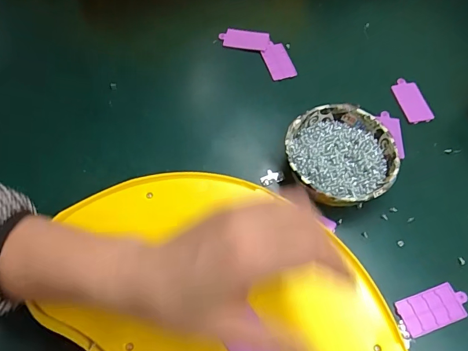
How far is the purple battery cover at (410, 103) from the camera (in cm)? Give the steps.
Opposite edges: (399, 78), (423, 121)
Actual size ≈ 6.2 cm
Size in the image = √((423 − 399)² + (121 − 78)²) = 49 px
Focal length ≈ 380 px
Distance = focal length × actual size ÷ size in the image = 380 × 6.2 ÷ 49 = 48.1 cm
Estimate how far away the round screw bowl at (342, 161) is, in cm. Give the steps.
Opposite edges: (286, 154), (398, 154)
Actual size ≈ 12.2 cm
Size in the image = 398 − 286 = 112 px
Distance = focal length × actual size ÷ size in the image = 380 × 12.2 ÷ 112 = 41.4 cm
